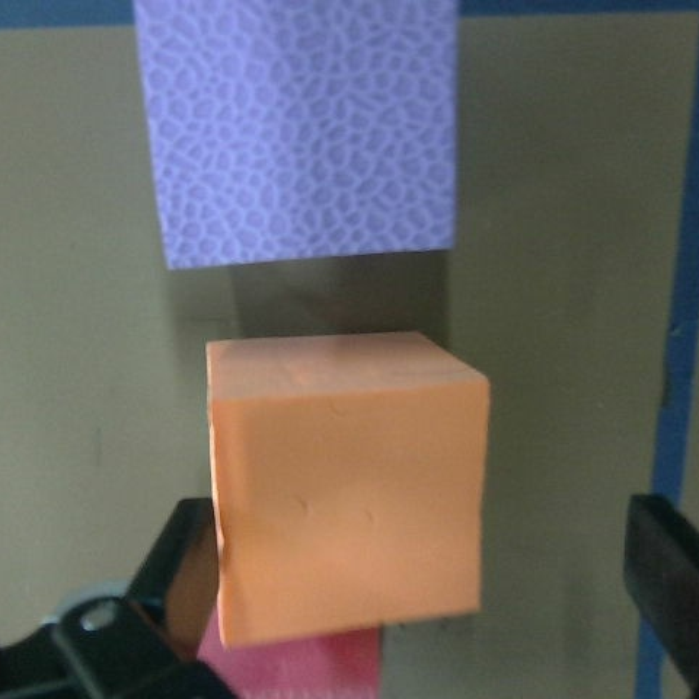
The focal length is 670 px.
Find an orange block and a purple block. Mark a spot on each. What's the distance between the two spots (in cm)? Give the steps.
Orange block: at (348, 437), depth ≈ 13.5 cm
Purple block: at (303, 137), depth ≈ 12.4 cm
Difference in the image plane ≈ 5.7 cm
Depth difference = 13.5 − 12.4 = 1.1 cm
Straight-line distance = √(difference in the image plane² + depth difference²) = √(5.7² + 1.1²) = 5.8 cm
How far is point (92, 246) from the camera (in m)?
0.184
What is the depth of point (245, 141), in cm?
12.4
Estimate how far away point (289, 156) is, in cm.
12.5
